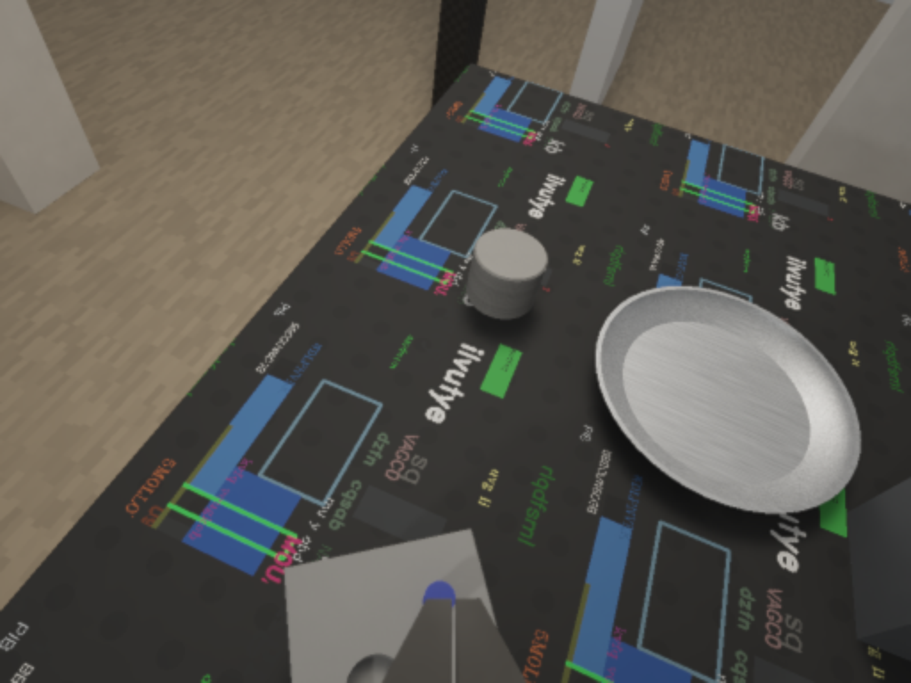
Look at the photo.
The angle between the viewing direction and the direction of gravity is 38 degrees.
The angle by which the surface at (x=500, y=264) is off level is 1 degree.
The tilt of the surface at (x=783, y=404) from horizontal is 0 degrees.
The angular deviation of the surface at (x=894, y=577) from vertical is 0 degrees.
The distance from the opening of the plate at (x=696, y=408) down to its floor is 0.5 inches.
